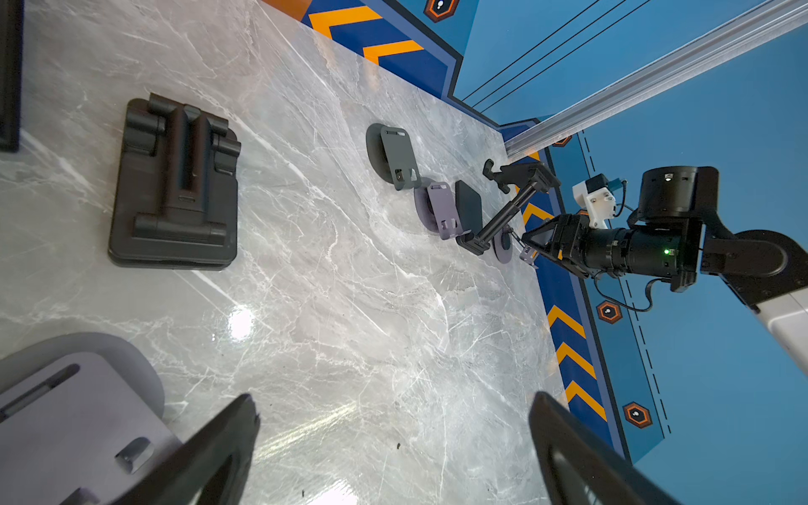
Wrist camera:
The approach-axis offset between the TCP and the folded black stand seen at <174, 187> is 12 cm.
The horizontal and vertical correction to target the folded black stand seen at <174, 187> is 14 cm left and 4 cm up.
